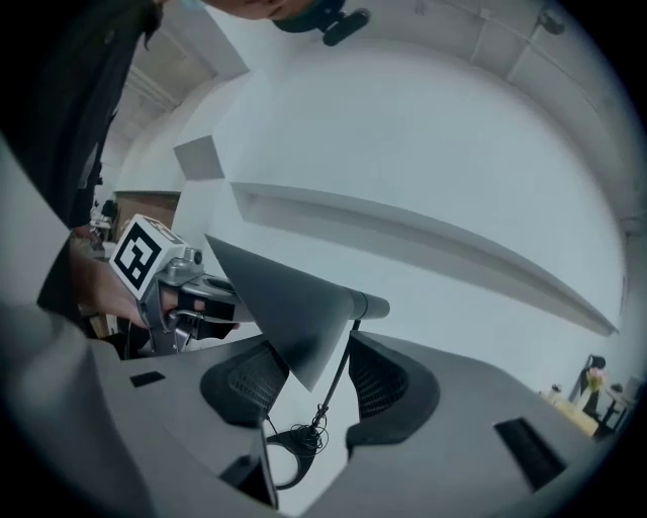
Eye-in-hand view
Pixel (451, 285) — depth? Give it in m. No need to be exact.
roughly 0.53m
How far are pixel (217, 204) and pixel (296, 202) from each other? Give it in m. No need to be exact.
roughly 0.37m
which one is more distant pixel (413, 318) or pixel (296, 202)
pixel (296, 202)
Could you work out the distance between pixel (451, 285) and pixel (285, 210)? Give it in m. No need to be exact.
roughly 0.82m
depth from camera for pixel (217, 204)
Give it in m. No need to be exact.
roughly 0.61m
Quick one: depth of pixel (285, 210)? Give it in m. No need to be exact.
roughly 0.72m
